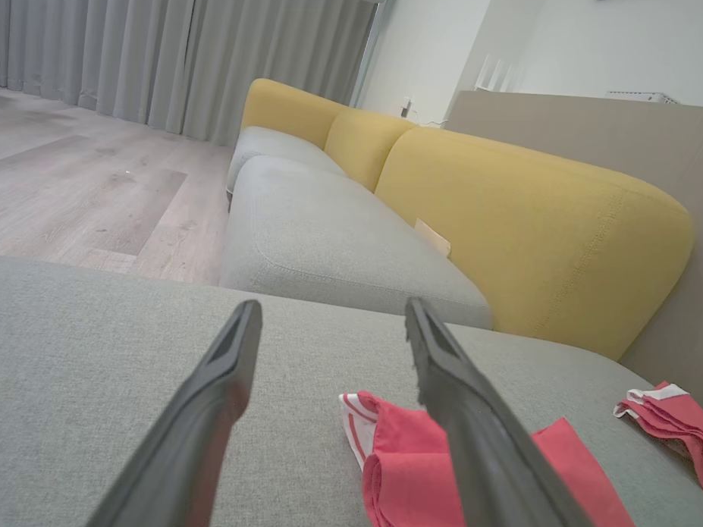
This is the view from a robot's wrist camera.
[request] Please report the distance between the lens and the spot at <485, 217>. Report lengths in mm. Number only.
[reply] 1007
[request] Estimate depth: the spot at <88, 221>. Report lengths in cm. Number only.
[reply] 126.5
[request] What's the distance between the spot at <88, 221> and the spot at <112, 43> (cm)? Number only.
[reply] 261.3
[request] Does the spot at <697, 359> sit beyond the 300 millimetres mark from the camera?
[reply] Yes
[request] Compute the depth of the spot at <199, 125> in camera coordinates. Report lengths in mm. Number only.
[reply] 3409
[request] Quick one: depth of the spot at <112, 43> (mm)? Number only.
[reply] 2967
